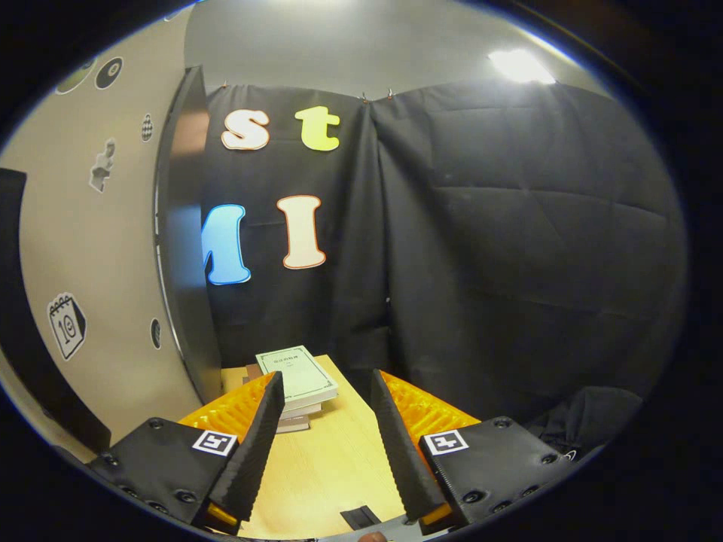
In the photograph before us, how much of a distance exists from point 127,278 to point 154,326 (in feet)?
0.29

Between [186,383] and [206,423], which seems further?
[186,383]

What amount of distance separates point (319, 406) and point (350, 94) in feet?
4.65

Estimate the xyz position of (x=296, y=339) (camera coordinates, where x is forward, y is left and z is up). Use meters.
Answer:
(0.816, 0.231, -0.285)

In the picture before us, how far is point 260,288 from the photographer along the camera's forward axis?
0.72m

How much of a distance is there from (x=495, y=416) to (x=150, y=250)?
1.09 meters

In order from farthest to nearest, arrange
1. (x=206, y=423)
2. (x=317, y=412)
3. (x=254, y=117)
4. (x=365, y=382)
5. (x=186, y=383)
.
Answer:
1. (x=365, y=382)
2. (x=254, y=117)
3. (x=317, y=412)
4. (x=186, y=383)
5. (x=206, y=423)

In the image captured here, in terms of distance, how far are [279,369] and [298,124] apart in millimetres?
963

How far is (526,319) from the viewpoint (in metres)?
0.59

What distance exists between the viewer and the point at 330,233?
0.85 metres

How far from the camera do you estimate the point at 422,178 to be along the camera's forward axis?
780 mm

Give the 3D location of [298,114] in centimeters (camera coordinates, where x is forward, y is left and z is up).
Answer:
(74.4, 22.0, 71.1)

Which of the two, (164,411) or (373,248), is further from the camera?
(373,248)

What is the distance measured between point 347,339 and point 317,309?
19.2 cm

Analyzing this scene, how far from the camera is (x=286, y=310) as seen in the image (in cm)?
78.3

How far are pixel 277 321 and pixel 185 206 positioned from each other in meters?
0.55

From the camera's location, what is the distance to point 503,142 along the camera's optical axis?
57.3cm

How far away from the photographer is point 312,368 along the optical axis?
0.57m

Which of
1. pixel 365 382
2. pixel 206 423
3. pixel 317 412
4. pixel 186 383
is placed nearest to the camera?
pixel 206 423

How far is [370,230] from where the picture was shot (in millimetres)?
878

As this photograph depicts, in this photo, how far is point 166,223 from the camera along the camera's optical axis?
238mm

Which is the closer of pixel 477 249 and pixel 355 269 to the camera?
pixel 477 249

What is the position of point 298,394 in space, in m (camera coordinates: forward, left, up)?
(0.478, 0.137, -0.326)
